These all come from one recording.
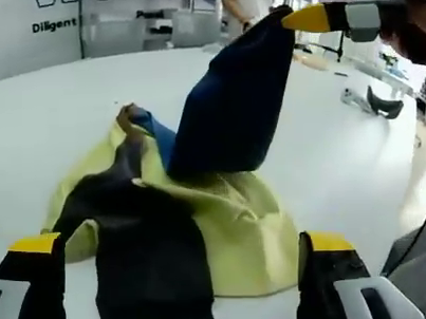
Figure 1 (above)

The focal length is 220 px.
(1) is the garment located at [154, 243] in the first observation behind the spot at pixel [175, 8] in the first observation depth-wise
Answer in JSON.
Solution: {"value": false}
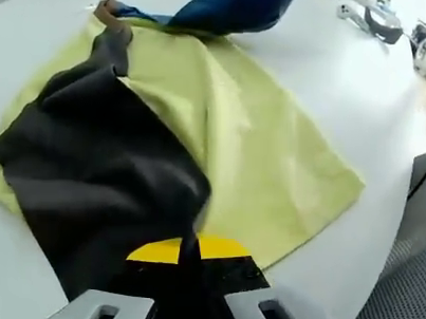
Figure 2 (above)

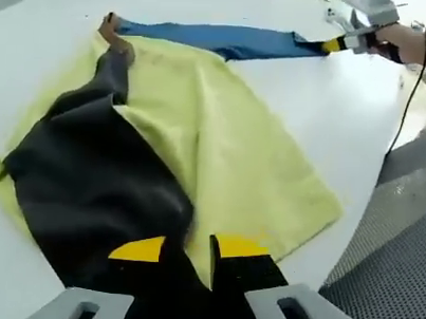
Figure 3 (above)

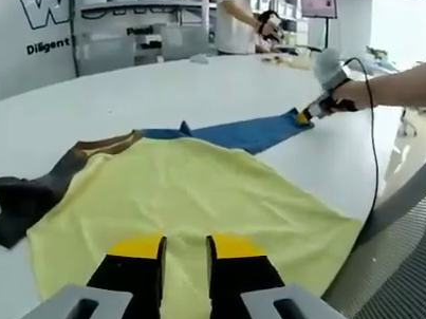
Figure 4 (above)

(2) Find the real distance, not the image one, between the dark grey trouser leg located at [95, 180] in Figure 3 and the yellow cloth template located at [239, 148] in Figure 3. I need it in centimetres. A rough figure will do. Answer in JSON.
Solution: {"value_cm": 13}
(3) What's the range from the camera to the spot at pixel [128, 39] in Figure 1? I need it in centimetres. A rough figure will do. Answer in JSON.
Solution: {"value_cm": 163}
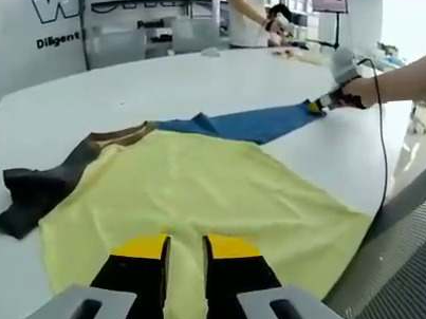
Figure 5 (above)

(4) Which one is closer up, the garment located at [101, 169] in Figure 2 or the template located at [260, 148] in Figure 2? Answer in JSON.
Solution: {"value": "garment"}
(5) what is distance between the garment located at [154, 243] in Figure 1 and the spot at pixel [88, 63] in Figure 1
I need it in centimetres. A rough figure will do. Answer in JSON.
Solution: {"value_cm": 88}
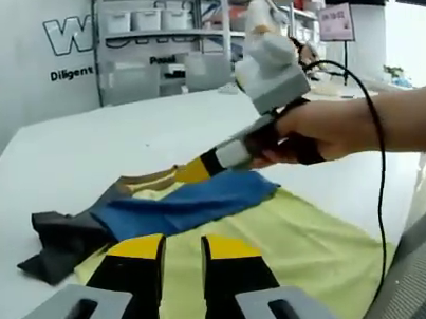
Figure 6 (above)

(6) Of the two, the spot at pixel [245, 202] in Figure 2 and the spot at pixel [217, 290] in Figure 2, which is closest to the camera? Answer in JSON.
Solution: {"value": "spot at pixel [217, 290] in Figure 2"}
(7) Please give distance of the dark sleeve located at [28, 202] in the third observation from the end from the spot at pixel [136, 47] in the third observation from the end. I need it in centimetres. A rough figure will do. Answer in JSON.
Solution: {"value_cm": 239}
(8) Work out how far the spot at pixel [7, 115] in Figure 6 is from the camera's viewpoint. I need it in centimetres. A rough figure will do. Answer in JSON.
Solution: {"value_cm": 166}
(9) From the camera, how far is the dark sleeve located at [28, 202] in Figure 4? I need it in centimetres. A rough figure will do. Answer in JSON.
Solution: {"value_cm": 22}
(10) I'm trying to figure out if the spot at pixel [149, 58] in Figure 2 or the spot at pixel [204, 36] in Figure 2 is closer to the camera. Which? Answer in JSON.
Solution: {"value": "spot at pixel [149, 58] in Figure 2"}
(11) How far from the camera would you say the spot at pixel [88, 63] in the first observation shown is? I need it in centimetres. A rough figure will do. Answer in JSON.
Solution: {"value_cm": 78}
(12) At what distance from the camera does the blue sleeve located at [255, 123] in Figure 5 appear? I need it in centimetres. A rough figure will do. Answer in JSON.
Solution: {"value_cm": 46}
